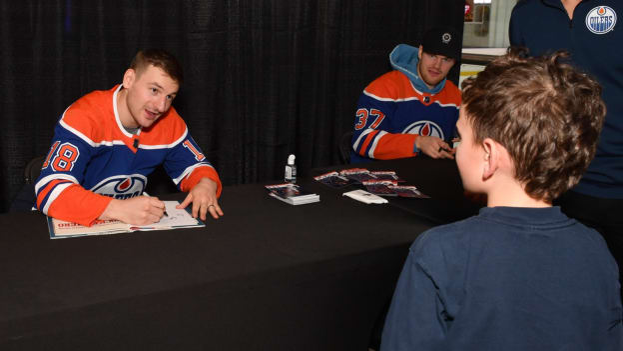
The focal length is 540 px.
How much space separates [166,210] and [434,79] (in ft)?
6.24

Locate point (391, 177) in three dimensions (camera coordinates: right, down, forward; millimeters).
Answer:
(361, 9, 2430)

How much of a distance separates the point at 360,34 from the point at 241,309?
2.91 meters

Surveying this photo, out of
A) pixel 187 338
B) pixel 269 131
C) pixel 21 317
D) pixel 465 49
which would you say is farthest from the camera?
pixel 465 49

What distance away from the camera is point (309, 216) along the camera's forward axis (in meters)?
1.91

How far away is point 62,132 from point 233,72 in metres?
1.53

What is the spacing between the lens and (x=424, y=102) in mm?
3260

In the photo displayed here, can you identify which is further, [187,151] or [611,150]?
[187,151]

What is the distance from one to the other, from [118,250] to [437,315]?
0.97m

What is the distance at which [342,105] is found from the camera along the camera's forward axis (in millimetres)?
3975

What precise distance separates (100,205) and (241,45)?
75.9 inches

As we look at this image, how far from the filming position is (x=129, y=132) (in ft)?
7.32

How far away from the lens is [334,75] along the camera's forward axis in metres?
3.90

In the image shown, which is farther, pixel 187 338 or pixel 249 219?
pixel 249 219

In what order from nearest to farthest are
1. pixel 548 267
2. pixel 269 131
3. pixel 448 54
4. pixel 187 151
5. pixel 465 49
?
1. pixel 548 267
2. pixel 187 151
3. pixel 448 54
4. pixel 269 131
5. pixel 465 49

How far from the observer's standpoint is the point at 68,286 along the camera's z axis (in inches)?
51.6

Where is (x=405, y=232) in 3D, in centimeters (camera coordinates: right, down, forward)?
(31, 19, 178)

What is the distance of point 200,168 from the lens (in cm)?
233

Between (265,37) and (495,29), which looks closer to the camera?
(265,37)

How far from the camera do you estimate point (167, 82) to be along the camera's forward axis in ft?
6.95

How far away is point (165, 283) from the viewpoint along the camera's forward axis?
4.44 ft

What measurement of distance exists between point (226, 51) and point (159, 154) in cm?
121

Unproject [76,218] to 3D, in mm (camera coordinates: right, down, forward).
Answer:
(-748, 136, 1719)
